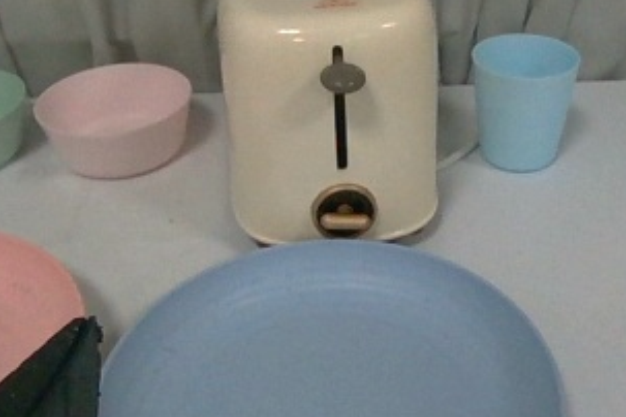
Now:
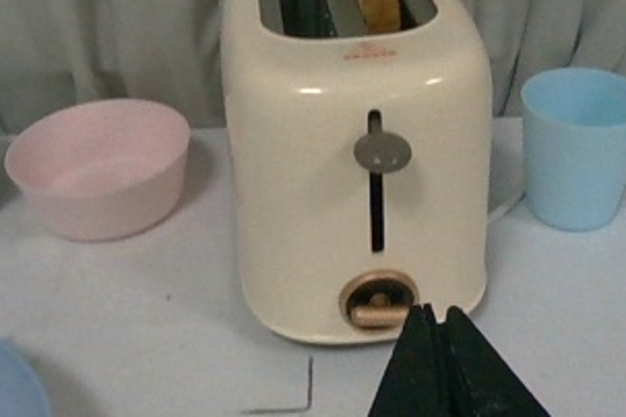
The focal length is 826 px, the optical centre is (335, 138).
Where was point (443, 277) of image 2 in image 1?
[397, 191]
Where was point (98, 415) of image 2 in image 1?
[113, 303]
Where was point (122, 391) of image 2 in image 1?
[133, 286]
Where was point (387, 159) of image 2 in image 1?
[346, 82]
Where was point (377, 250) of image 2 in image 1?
[341, 167]
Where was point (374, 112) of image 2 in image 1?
[337, 47]
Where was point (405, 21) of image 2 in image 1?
out of view
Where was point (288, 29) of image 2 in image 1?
out of view
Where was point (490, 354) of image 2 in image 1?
on the gripper
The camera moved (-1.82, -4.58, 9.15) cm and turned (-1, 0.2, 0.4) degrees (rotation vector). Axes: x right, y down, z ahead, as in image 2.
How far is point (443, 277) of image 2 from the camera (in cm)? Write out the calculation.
In image 1: (397, 191)
Lens distortion: small
With the camera's turn undone = (397, 191) rotated by (1, -0.2, -0.4) degrees = (394, 176)
Parallax in y = 176 - 277 = -101 px
Pixels from centre = 176 - 138 = 38 px
Depth = (focal length × move down - pixels from centre × move ahead) / parallax = (826 × (-4.58) - 38 × 9.15) / (-101) = (-3783.08 - 347.7) / (-101) = -4130.78 / (-101) = 40.9 cm
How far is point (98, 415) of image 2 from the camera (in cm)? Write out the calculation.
In image 1: (113, 303)
Lens distortion: small
With the camera's turn undone = (113, 303) rotated by (1, -0.2, -0.4) degrees = (112, 290)
Parallax in y = 290 - 415 = -125 px
Pixels from centre = 290 - 138 = 152 px
Depth = (focal length × move down - pixels from centre × move ahead) / parallax = (826 × (-4.58) - 152 × 9.15) / (-125) = (-3783.08 - 1390.8) / (-125) = -5173.88 / (-125) = 41.4 cm
